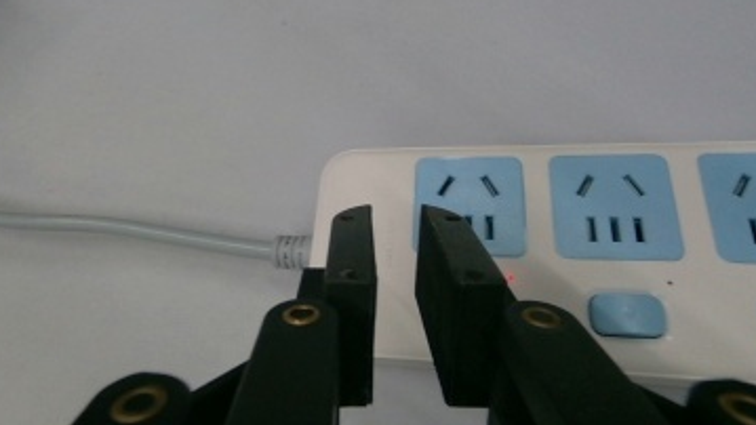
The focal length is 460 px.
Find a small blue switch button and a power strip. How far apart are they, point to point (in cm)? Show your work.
Small blue switch button: pixel (626, 314), depth ≈ 12.1 cm
Power strip: pixel (637, 234), depth ≈ 12.9 cm
Offset across the image ≈ 2.2 cm
Depth offset = 12.9 - 12.1 = 0.8 cm
Distance = √(offset across the image² + depth offset²) = √(2.2² + 0.8²) = 2.3 cm
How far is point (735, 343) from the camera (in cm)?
11.5
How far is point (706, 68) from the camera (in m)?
0.17
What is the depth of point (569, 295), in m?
0.13
